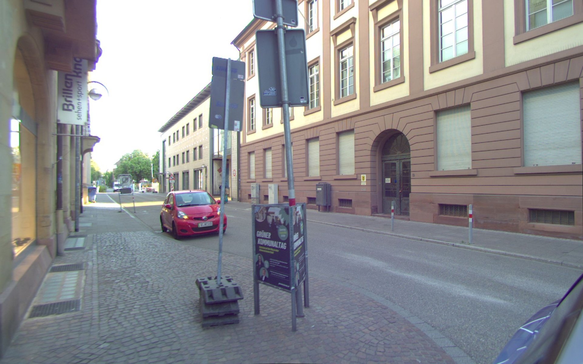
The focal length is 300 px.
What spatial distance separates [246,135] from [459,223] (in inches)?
717

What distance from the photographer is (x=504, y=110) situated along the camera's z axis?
9233 millimetres

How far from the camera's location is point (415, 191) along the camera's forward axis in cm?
1181

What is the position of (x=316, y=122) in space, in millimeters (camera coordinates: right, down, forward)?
(1636, -3027, 16916)

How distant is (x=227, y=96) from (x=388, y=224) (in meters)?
8.87

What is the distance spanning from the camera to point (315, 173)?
17.5 m

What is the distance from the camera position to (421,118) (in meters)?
11.6

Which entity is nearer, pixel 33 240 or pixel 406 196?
pixel 33 240

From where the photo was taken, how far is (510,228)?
9.07 metres

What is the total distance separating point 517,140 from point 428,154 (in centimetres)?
277

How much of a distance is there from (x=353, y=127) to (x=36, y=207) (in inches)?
488

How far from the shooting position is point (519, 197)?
8.90 metres

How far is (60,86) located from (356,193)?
11719 mm

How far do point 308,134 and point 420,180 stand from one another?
7648 millimetres

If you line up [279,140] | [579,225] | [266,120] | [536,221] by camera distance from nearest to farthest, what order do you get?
[579,225], [536,221], [279,140], [266,120]

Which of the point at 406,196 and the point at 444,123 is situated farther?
the point at 406,196

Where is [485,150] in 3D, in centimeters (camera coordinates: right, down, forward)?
(637, -85, 970)

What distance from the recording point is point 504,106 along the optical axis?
9255 millimetres

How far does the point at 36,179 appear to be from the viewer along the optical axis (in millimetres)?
5695

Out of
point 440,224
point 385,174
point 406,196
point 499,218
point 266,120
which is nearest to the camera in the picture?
point 499,218

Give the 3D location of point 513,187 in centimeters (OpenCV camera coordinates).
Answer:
(680, 26, 906)

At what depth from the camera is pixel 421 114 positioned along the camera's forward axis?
11.5 meters

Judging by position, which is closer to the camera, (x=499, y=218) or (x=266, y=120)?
(x=499, y=218)
